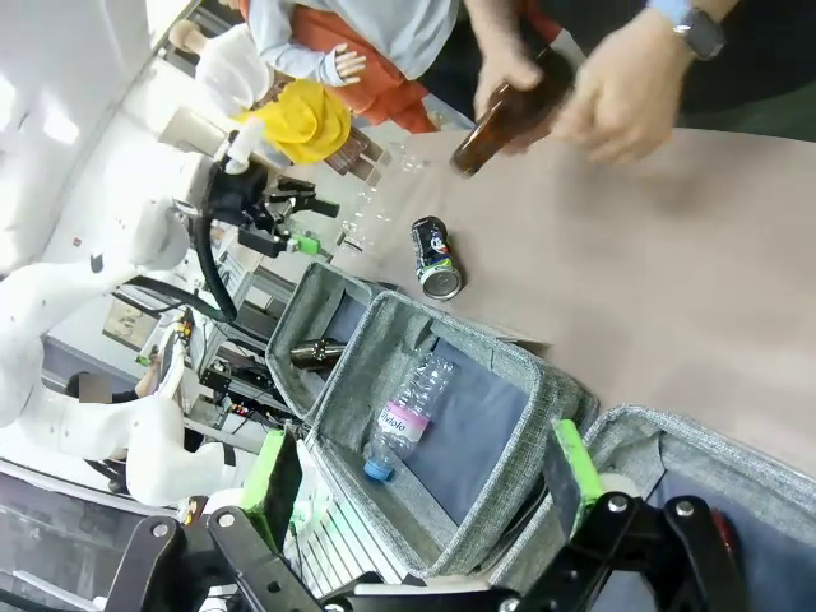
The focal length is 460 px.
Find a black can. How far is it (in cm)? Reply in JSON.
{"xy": [436, 259], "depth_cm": 63.2}
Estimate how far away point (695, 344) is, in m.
0.353
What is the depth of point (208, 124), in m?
4.435
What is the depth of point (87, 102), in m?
3.117
